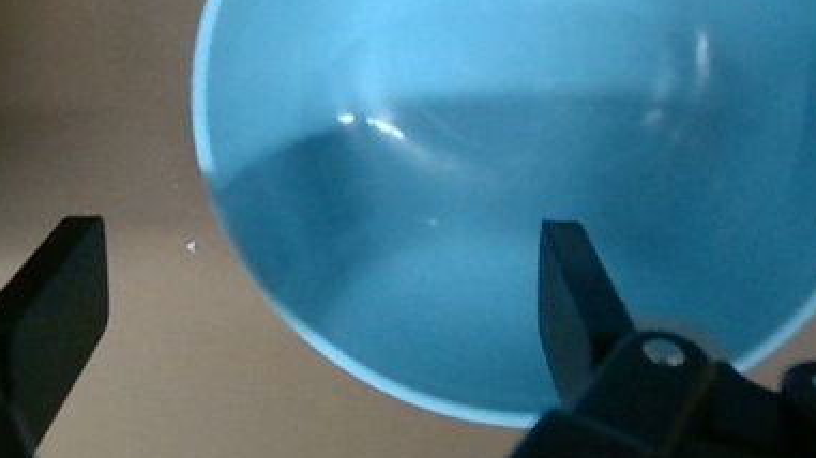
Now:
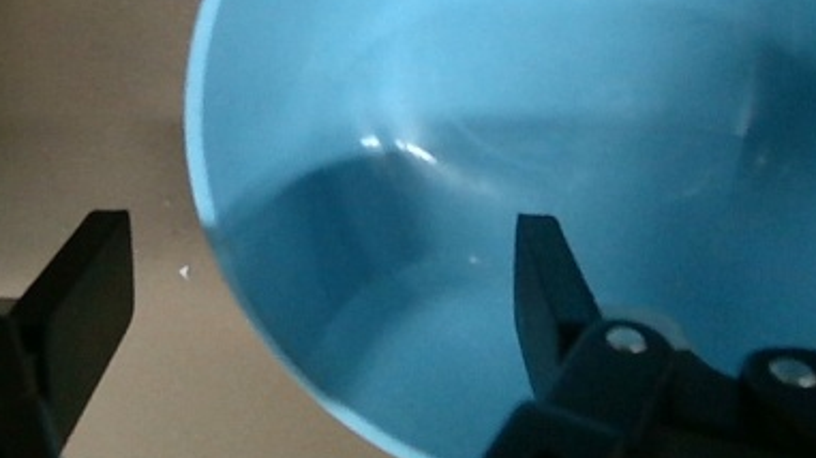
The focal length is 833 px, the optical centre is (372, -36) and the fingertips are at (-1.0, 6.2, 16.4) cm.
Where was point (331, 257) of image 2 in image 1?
[313, 217]
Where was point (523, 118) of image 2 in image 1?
[480, 106]
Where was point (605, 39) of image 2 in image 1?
[549, 37]
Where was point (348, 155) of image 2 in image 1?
[331, 138]
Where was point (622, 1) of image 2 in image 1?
[564, 4]
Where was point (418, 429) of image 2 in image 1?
[388, 360]
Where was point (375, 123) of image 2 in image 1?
[355, 108]
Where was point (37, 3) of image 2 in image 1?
[64, 9]
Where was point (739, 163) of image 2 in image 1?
[660, 140]
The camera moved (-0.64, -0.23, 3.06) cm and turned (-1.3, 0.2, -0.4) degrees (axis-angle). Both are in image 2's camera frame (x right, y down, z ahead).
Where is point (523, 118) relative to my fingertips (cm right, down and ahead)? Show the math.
In image 1: (480, 106)
Lens distortion: small
Corrected for the turn = (480, 106) rotated by (1.3, -0.2, 0.4) degrees = (476, 87)
Shift in x = 476 - 523 = -47 px
Pixels from centre = 476 - 372 = 104 px
Depth = (focal length * move right - pixels from centre * move ahead) / shift = (833 * (-0.64) - 104 * 3.06) / (-47) = (-533.12 - 318.24) / (-47) = -851.36 / (-47) = 18.1 cm
Right of the camera = (x - centre x) * depth / focal length = (523 - 372) * 18.1 / 833 = 3.3 cm
Down from the camera = (y - centre y) * depth / focal length = (118 - (-36)) * 18.1 / 833 = 3.3 cm
Offset = (right, down, depth) - fingertips = (3.3, 3.3, 18.1) - (-1.0, 6.2, 16.4) = (4.3, -2.9, 1.7) cm
Between the fingers? no
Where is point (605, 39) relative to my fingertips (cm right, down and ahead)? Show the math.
In image 1: (549, 37)
Lens distortion: small
Corrected for the turn = (549, 37) rotated by (1.3, -0.2, 0.4) degrees = (545, 19)
Shift in x = 545 - 605 = -60 px
Pixels from centre = 545 - 372 = 173 px
Depth = (focal length * move right - pixels from centre * move ahead) / shift = (833 * (-0.64) - 173 * 3.06) / (-60) = (-533.12 - 529.38) / (-60) = -1062.5 / (-60) = 17.7 cm
Right of the camera = (x - centre x) * depth / focal length = (605 - 372) * 17.7 / 833 = 5.0 cm
Down from the camera = (y - centre y) * depth / focal length = (39 - (-36)) * 17.7 / 833 = 1.6 cm
Offset = (right, down, depth) - fingertips = (5.0, 1.6, 17.7) - (-1.0, 6.2, 16.4) = (6.0, -4.6, 1.3) cm
Between the fingers? no
